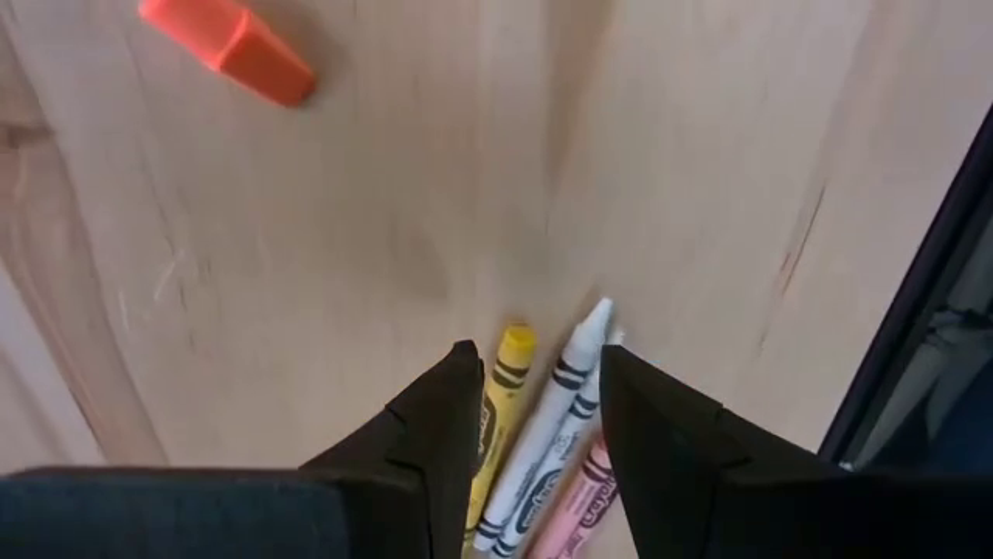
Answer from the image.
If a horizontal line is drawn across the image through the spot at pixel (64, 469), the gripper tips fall above it.
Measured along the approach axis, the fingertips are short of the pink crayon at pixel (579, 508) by 4 cm.
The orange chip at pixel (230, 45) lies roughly 8 cm from the fingertips.
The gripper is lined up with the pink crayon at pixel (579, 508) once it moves 2 cm to the right and 8 cm down.
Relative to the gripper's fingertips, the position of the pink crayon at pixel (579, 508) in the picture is lower.
